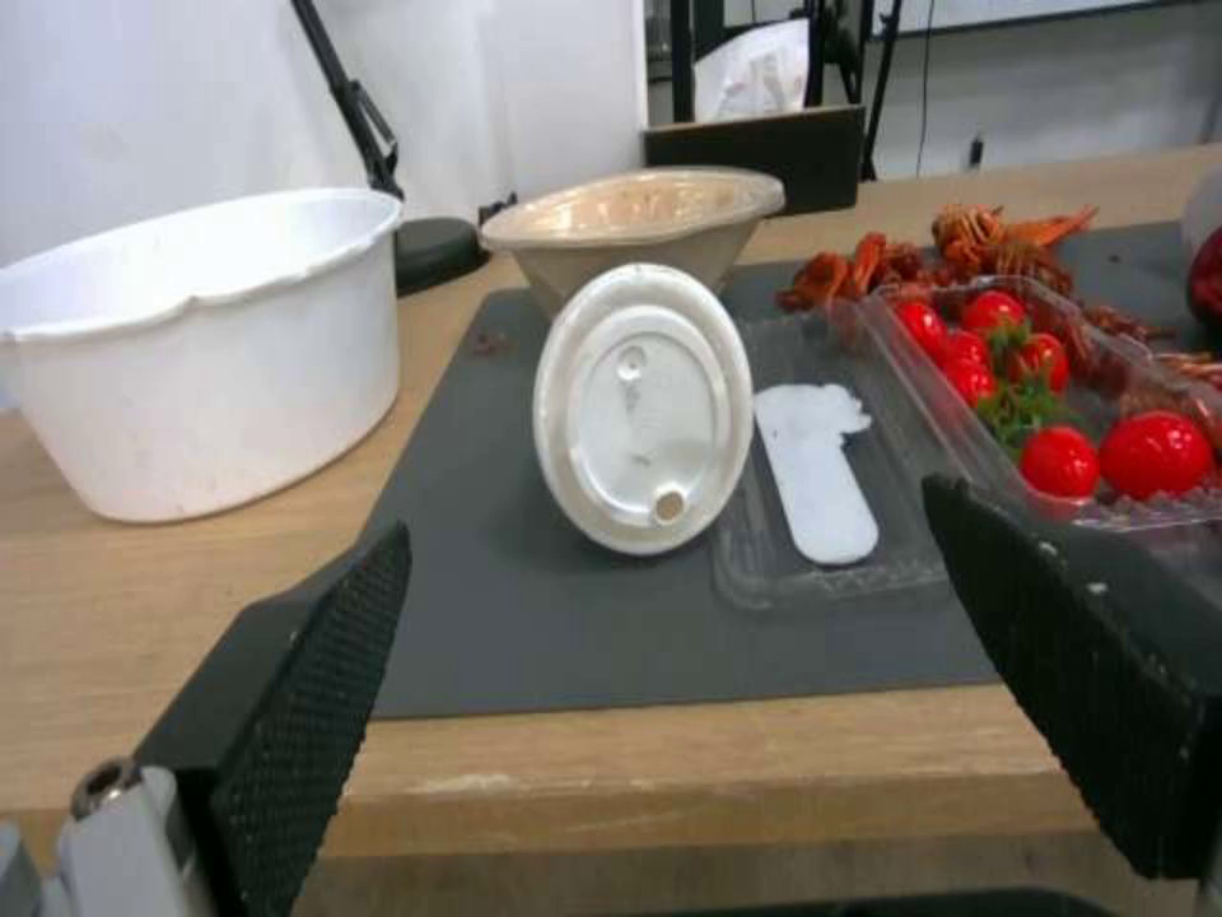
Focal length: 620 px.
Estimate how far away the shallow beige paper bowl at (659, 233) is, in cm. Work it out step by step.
True size: about 16.3 cm
Edge pixels: (515, 256), (761, 217)
Size in the image = sqrt((761 - 515)^2 + (256 - 217)^2) = 249 px
Depth = focal length * true size / size in the image = 620 * 16.3 / 249 = 40.6 cm
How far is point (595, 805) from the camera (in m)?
0.191
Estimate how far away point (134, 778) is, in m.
0.065
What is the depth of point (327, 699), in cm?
8.9
